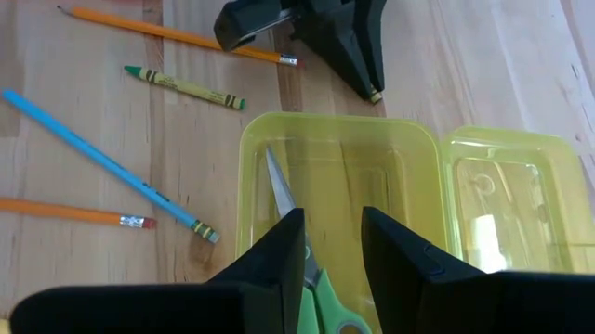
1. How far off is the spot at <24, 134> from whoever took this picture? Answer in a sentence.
Its depth is about 20.7 cm.
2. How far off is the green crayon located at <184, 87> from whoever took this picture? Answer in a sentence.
Its depth is about 23.1 cm.
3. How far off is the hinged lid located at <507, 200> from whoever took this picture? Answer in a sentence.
Its depth is about 25.9 cm.
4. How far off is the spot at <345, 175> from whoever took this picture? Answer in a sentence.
Its depth is about 23.9 cm.
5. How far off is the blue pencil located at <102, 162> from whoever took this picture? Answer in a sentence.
Its depth is about 20.9 cm.
